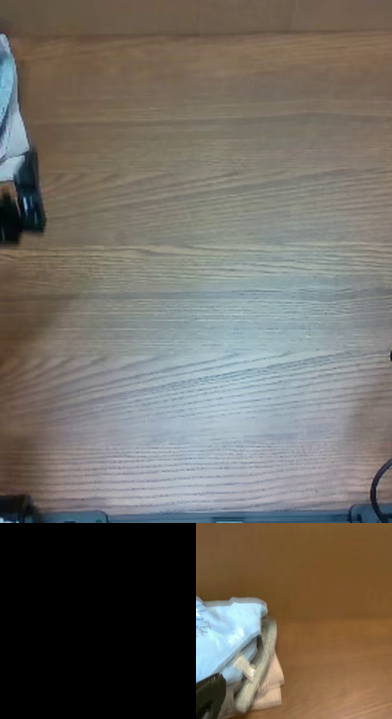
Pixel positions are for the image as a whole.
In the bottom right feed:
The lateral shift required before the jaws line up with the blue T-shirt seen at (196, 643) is 7.6 inches to the left.
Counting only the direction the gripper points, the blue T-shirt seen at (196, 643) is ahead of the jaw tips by 7.0 inches.
